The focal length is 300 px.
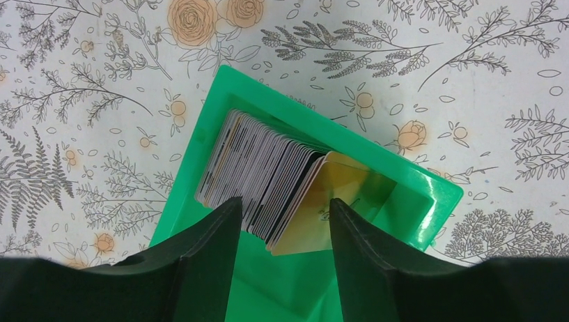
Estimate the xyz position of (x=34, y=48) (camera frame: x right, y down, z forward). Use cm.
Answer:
(-21.1, -9.5, 25.5)

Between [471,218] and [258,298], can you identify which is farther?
[258,298]

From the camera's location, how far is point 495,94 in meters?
0.18

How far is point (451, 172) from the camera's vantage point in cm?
19.3

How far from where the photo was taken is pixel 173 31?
223mm

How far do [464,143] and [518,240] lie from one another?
7.4cm

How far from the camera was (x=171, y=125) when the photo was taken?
0.777ft

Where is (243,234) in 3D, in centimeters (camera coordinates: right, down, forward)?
(-3.2, 5.8, 23.6)

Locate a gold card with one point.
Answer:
(335,196)

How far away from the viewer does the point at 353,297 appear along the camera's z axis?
3.62 inches

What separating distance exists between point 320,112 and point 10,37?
274 mm

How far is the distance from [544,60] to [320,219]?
16.1 cm

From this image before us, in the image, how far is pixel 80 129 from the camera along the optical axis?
0.26m

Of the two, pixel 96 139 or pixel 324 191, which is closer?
pixel 324 191

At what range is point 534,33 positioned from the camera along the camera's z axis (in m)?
0.17

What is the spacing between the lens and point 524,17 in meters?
0.17

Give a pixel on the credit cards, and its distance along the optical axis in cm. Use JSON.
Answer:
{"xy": [272, 182], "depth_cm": 14.4}

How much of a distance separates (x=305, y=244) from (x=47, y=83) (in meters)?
0.26

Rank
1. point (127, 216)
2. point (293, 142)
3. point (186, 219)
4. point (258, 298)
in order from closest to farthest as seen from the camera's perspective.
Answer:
point (293, 142) → point (186, 219) → point (258, 298) → point (127, 216)

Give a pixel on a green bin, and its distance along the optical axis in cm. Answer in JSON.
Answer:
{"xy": [418, 203], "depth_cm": 13.1}
